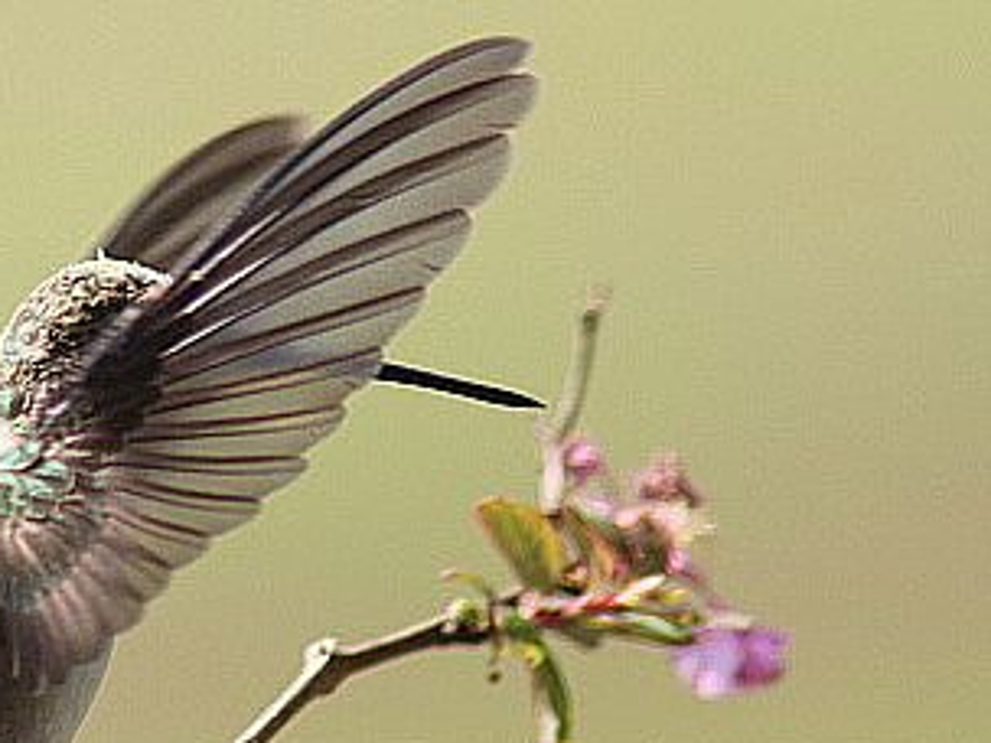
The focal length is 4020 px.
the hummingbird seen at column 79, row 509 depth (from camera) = 13.6 in
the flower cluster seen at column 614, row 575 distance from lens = 14.0 in
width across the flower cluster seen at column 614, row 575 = 0.9 in
